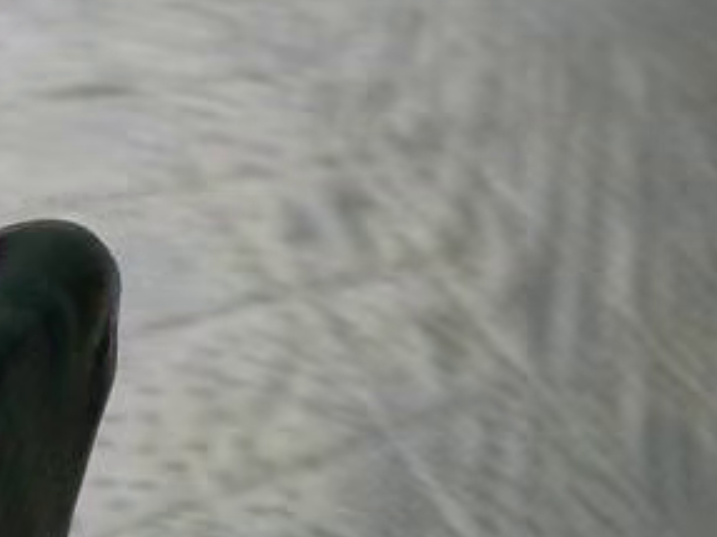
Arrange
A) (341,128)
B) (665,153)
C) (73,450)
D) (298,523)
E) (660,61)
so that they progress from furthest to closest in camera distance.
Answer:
(660,61) > (665,153) > (341,128) > (298,523) > (73,450)

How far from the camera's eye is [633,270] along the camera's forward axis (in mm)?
633

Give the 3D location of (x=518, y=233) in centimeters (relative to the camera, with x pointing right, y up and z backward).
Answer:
(10.0, 2.2, -62.9)

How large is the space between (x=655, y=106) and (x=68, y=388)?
763 mm

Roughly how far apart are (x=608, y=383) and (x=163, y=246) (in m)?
0.253

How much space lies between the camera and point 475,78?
74.5 cm

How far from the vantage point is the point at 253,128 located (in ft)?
2.088

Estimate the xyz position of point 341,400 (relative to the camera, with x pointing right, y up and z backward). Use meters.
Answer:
(-0.008, -0.065, -0.500)

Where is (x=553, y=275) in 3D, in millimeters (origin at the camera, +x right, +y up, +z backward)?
(118, -5, -610)

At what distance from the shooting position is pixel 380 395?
509 millimetres

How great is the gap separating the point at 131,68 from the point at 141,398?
0.861ft

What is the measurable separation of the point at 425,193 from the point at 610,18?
13.61 inches

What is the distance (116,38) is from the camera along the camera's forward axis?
666 millimetres

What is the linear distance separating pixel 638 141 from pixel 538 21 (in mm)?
155

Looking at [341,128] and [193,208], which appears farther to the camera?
[341,128]

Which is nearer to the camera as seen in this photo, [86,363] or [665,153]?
[86,363]

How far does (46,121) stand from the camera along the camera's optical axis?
591mm

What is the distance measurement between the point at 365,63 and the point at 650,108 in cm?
23.4

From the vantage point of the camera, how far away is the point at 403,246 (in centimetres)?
59.3

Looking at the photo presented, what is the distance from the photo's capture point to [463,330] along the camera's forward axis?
55.5 centimetres

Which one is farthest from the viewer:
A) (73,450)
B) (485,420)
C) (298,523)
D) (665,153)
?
(665,153)

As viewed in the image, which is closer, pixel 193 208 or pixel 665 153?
pixel 193 208

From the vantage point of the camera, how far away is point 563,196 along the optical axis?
670 mm
